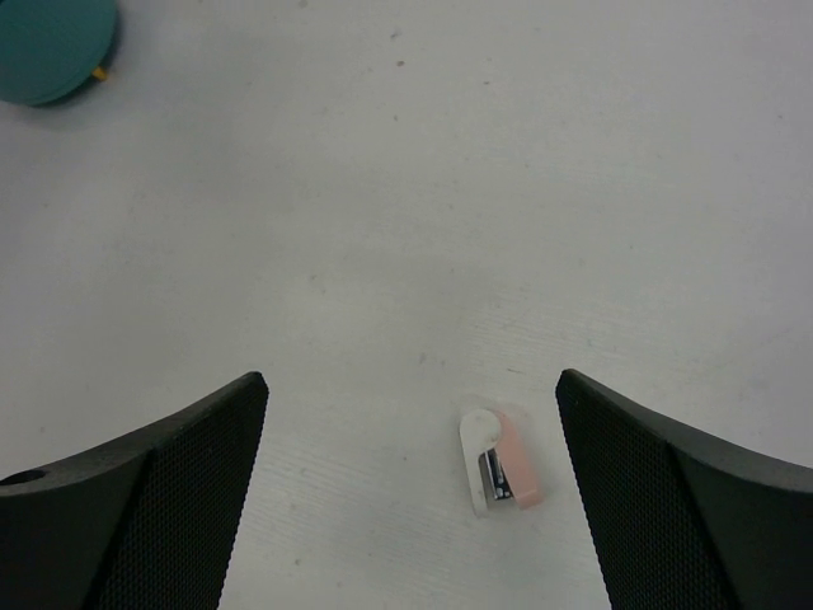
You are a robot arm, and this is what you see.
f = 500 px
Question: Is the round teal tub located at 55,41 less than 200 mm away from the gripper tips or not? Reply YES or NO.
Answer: NO

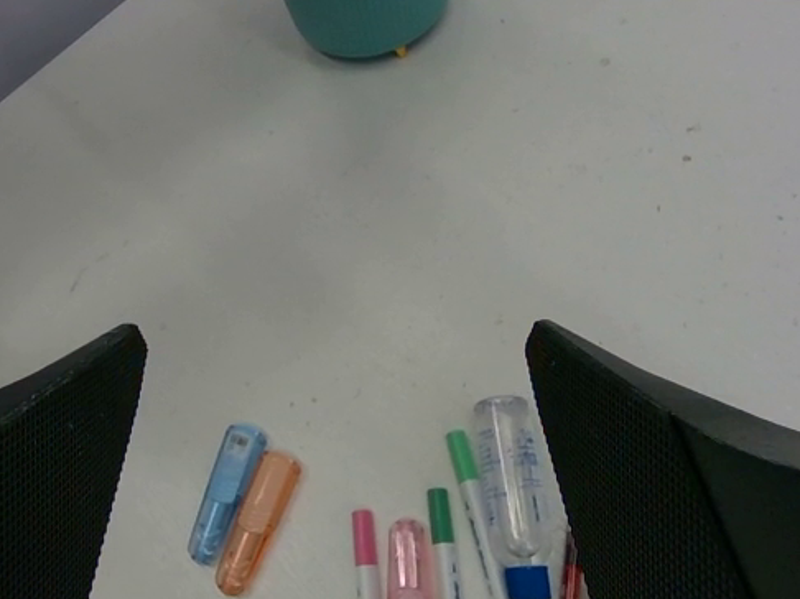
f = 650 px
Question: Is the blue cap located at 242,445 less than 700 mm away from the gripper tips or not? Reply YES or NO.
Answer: YES

